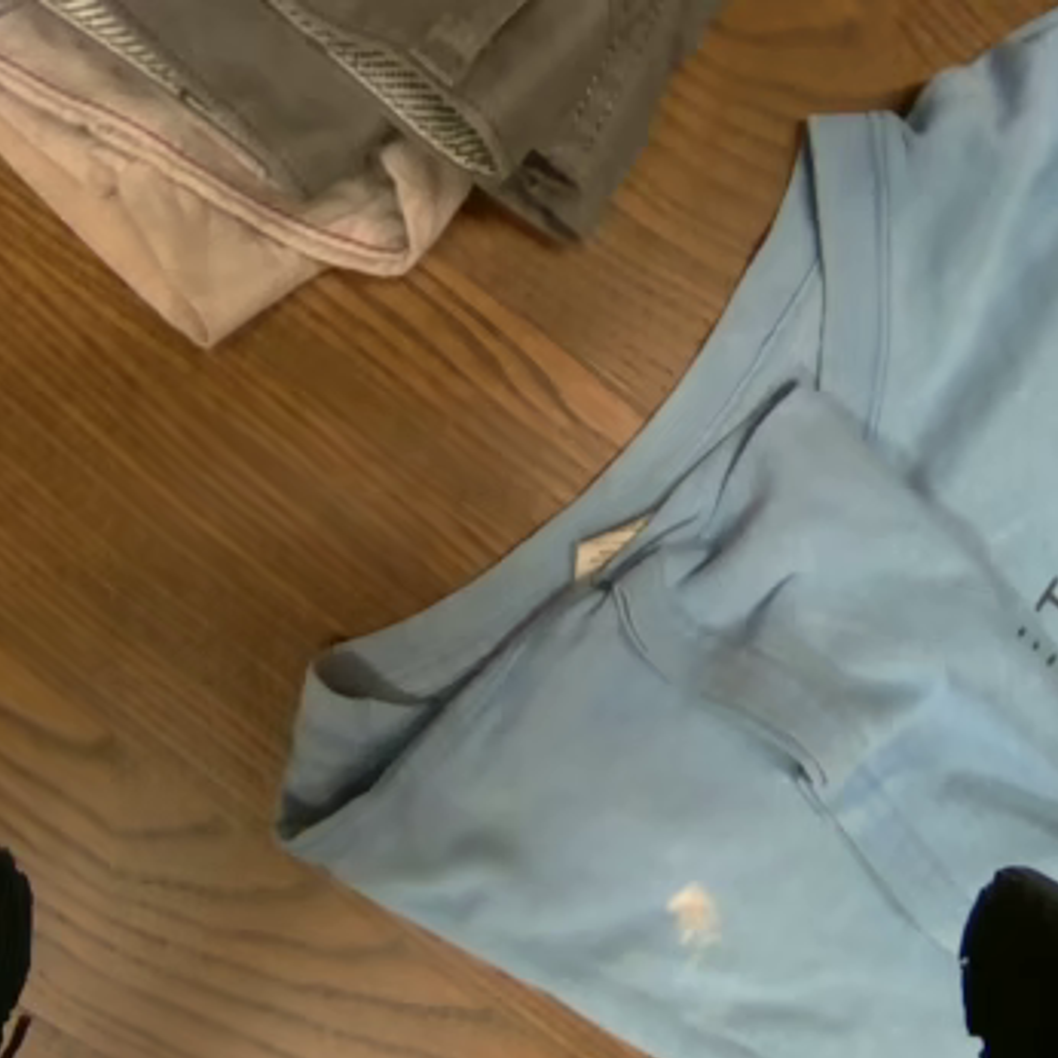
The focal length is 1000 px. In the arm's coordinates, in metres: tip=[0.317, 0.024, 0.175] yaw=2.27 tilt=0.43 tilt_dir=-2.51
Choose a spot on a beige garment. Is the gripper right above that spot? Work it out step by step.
Beige garment: pixel (123, 157)
Going straight down, the gripper lands at: (483, 655)
Offset right in the picture ≈ -0.091 m
Offset up in the picture ≈ 0.128 m
Picture right, in the arm's axes = (cos(yaw), sin(yaw)) = (cos(2.27), sin(2.27)) = (-0.644, 0.765)
Picture up, in the arm's axes = (-sin(yaw), cos(yaw)) = (-0.765, -0.644)
Move = offset right × picture right + offset up × picture up = -0.091 × (-0.644, 0.765) + 0.128 × (-0.765, -0.644) = (-0.039, -0.152) m
Target = tip + move = (0.317, 0.024) + (-0.039, -0.152) = (0.278, -0.128) m
Length of the move = √((-0.039)² + (-0.152)²) = 0.157 m
Lined up (within 0.02 m)? 0.157 ≥ 0.02, so no
